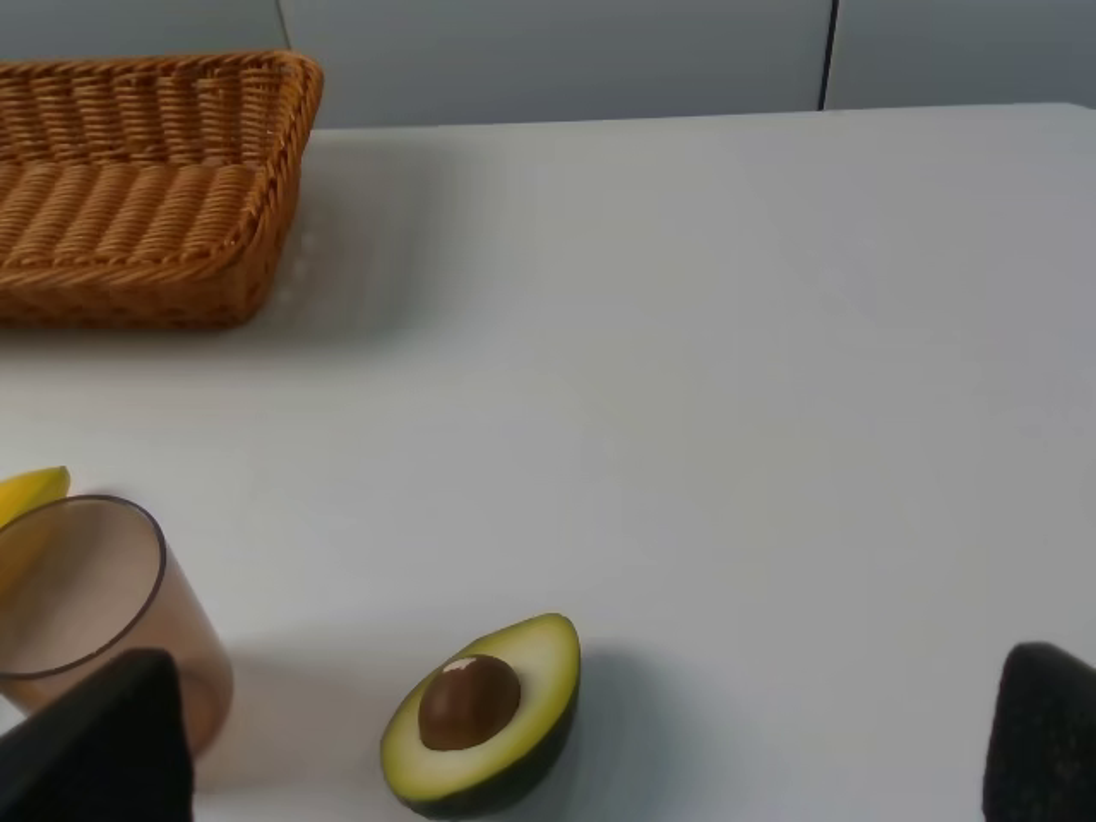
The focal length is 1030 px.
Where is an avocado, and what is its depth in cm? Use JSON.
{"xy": [476, 735], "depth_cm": 34.9}
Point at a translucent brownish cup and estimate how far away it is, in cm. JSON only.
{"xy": [93, 583], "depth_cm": 37.3}
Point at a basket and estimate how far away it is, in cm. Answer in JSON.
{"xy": [149, 172], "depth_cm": 61.6}
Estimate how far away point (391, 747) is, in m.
0.355
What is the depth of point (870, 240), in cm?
56.8
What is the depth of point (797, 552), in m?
0.436
